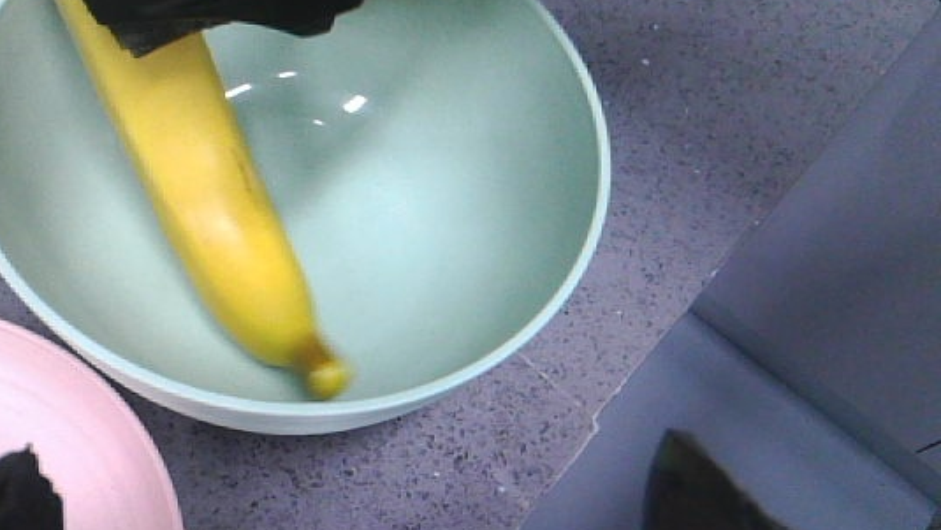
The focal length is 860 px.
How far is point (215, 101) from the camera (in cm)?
27.4
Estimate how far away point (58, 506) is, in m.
0.101
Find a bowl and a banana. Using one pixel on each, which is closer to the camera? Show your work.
Bowl: pixel (426, 134), depth ~ 34.2 cm
Banana: pixel (169, 108), depth ~ 27.1 cm
Comparison: 27.1 < 34.2
Closer: banana
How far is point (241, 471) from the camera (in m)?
0.302
